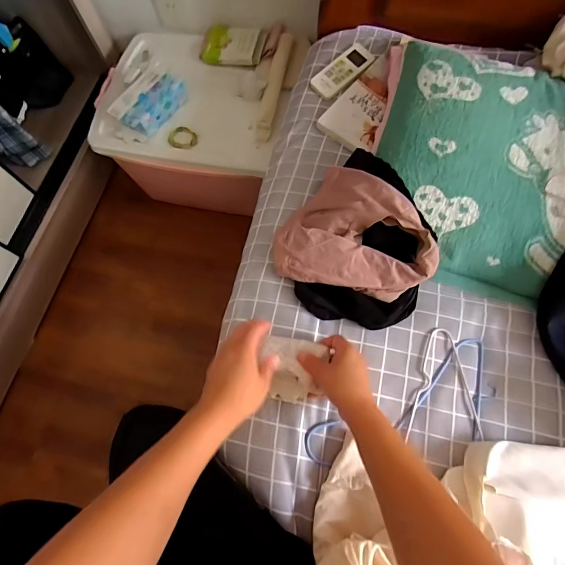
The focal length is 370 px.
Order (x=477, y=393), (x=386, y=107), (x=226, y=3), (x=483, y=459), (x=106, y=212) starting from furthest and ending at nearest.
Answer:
(x=106, y=212), (x=226, y=3), (x=386, y=107), (x=477, y=393), (x=483, y=459)

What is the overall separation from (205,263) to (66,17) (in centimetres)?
85.3

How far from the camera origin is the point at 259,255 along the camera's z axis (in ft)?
2.057

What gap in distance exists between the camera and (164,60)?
1045 millimetres

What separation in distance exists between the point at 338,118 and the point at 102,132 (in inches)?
24.60

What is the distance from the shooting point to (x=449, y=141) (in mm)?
572

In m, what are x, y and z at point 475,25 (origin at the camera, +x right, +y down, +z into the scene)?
(0.383, -0.511, 0.744)

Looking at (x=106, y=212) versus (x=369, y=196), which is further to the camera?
(x=106, y=212)

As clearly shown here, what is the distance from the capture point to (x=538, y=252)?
1.810ft

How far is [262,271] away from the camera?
2.016 feet

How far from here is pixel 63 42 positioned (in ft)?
3.930

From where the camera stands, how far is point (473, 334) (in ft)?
1.856

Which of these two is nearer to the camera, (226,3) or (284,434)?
(284,434)

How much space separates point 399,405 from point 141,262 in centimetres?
89.8

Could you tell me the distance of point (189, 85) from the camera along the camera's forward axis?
99.0cm

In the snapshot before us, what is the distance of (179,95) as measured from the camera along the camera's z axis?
3.155 feet

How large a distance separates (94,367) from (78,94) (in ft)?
3.050

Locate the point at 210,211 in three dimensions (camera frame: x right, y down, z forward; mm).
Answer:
(-223, -219, 1154)

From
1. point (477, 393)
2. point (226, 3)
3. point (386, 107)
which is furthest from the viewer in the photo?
point (226, 3)

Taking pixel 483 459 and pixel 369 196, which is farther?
pixel 369 196

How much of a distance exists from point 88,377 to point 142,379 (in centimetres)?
15.6

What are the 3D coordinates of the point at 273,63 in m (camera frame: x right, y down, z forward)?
(-0.023, -0.566, 0.968)

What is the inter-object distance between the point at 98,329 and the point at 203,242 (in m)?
0.402
